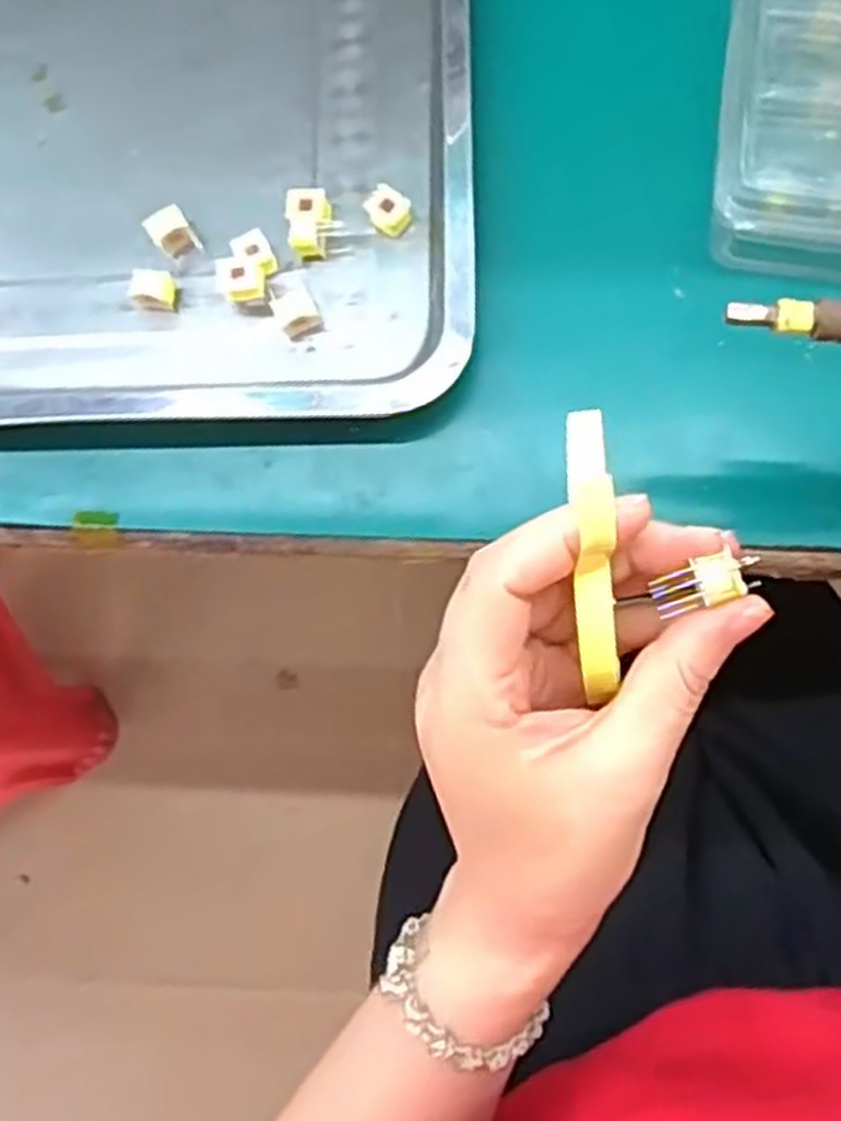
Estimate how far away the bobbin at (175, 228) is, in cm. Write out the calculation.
Edge pixels: (155, 211), (186, 256)
Real size ≈ 2.3 cm
Size in the image = √((186 - 155)² + (256 - 211)²) = 55 px
Focal length ≈ 930 px
Distance = focal length · real size / size in the image = 930 · 2.3 / 55 = 38.9 cm
